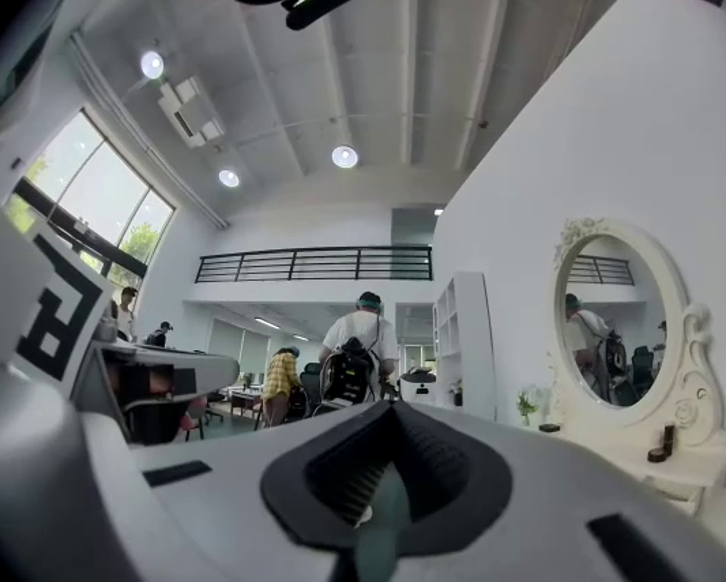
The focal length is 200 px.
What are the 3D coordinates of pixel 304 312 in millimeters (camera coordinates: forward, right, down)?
(5048, -1461, 532)

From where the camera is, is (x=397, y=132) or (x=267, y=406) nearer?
(x=267, y=406)

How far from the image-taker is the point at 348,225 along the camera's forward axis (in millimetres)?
5081

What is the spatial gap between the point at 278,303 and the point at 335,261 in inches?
62.54

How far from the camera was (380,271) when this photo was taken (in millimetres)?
4438

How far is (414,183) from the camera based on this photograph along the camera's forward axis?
16.710 feet

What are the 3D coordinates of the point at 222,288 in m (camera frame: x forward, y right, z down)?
(4.777, -3.550, -0.093)

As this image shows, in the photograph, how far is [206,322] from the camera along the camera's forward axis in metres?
5.571

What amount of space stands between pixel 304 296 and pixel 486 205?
3.835m

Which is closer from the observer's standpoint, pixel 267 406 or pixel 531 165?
pixel 531 165

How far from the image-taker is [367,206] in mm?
5257

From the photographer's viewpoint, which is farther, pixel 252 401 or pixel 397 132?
pixel 397 132

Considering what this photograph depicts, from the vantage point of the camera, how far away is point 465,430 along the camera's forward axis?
0.217 ft

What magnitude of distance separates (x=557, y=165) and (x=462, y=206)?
1.569 metres

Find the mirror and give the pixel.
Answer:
[617,334]

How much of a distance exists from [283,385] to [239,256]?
4.177m

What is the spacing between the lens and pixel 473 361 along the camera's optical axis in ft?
4.145

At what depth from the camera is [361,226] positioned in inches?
197.47
